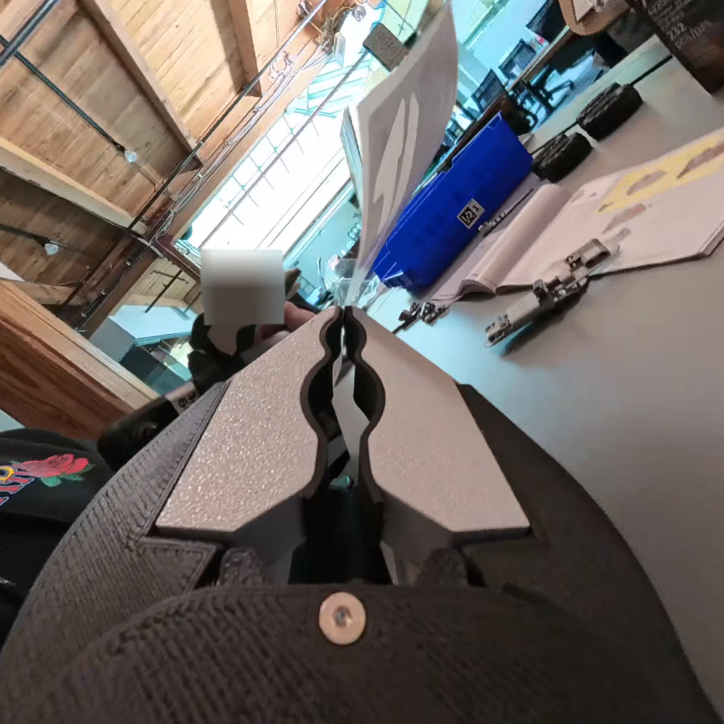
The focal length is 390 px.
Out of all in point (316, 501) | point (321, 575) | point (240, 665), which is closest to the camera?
point (240, 665)

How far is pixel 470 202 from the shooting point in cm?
63.5

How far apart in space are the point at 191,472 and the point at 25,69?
3.987m

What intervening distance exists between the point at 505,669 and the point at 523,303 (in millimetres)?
270

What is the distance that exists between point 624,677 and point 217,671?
0.046m

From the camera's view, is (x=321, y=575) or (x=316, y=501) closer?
(x=316, y=501)

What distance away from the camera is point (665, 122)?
1.142 ft

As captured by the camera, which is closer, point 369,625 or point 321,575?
point 369,625

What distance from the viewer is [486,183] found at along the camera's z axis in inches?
24.94

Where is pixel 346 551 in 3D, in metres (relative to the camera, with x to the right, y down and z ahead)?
(-0.012, 0.135, 0.288)

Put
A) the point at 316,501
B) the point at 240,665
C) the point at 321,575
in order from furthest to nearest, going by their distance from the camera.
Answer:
the point at 321,575 → the point at 316,501 → the point at 240,665

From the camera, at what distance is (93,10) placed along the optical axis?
2.535 meters

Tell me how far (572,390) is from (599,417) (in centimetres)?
2.9

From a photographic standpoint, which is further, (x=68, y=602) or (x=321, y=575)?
(x=321, y=575)

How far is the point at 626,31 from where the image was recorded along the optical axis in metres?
2.176

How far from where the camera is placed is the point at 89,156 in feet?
11.940

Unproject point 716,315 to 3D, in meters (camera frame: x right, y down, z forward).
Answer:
(0.147, -0.020, 0.172)

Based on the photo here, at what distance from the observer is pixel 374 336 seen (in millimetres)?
112

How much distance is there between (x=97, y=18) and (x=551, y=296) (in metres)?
3.982

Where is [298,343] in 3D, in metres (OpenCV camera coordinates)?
(-0.018, -0.005, 0.108)

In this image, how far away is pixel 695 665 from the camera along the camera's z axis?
10.7 cm

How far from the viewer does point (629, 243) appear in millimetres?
259

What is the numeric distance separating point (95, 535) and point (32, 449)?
38.0cm
